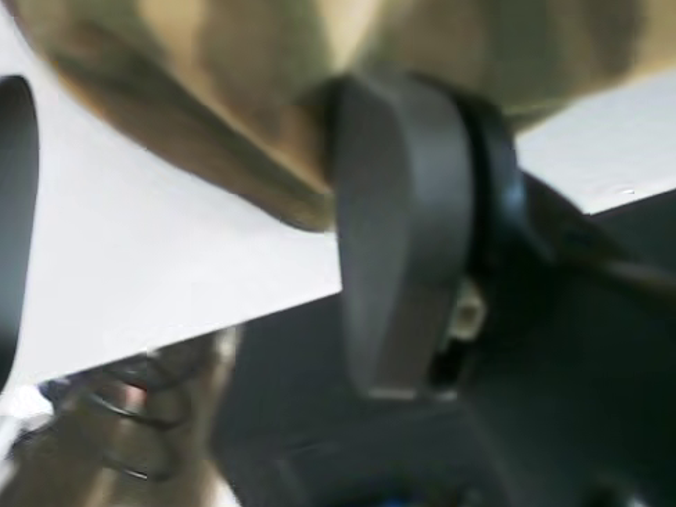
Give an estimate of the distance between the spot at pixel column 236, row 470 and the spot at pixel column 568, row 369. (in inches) 23.8
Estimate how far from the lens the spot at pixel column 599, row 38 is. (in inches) 5.6
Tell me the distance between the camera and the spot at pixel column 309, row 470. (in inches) 24.9
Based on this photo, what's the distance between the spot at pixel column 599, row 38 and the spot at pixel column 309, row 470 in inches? 21.3
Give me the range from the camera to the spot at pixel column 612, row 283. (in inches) 3.0
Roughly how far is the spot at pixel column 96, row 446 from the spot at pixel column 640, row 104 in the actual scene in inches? 29.6
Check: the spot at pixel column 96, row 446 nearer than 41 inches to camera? Yep
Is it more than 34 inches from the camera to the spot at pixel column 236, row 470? Nope
